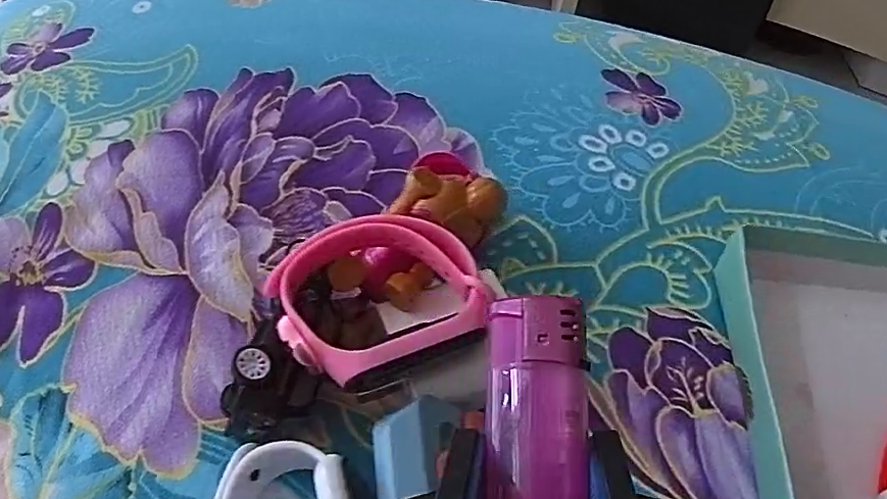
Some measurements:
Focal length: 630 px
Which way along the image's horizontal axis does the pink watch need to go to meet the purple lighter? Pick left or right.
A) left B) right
B) right
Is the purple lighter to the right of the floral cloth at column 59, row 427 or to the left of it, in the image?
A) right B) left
A) right
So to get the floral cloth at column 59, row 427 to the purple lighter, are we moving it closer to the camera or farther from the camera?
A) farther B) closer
B) closer
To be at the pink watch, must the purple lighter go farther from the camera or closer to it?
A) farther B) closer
A) farther
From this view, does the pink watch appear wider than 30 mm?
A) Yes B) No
A) Yes
